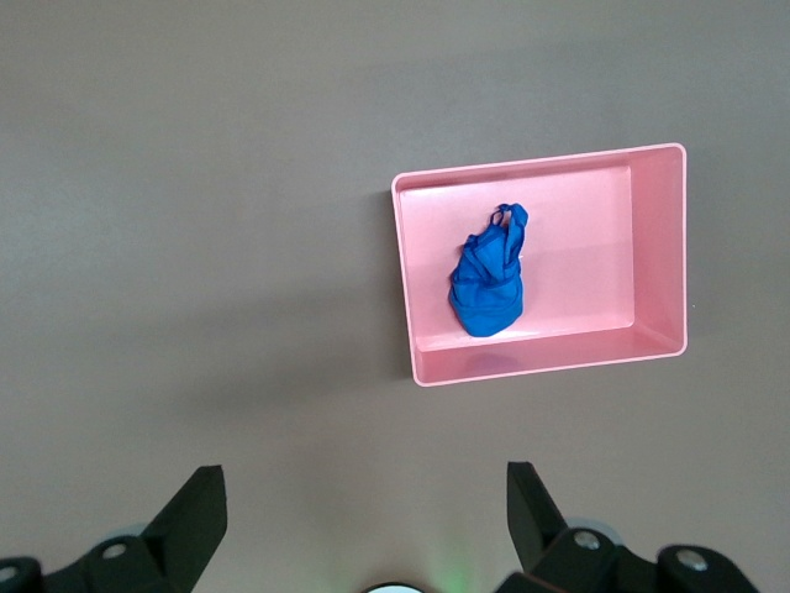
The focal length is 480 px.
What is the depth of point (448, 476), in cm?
67.7
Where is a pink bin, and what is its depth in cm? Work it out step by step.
Position in the image: (654, 264)
Edge pixels: (402, 281), (685, 250)
Span in pixels = √((685 - 402)² + (281 - 250)²) = 285 px
Physical span ≈ 33.2 cm
Distance = focal length · physical span / span in pixels = 480 · 33.2 / 285 = 55.9 cm
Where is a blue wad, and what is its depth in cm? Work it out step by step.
Position in the image: (490, 282)
Edge pixels: (484, 337), (490, 216)
Span in pixels = √((490 - 484)² + (337 - 216)²) = 121 px
Physical span ≈ 15.6 cm
Distance = focal length · physical span / span in pixels = 480 · 15.6 / 121 = 61.9 cm
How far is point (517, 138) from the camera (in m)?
0.593
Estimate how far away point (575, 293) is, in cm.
63.1
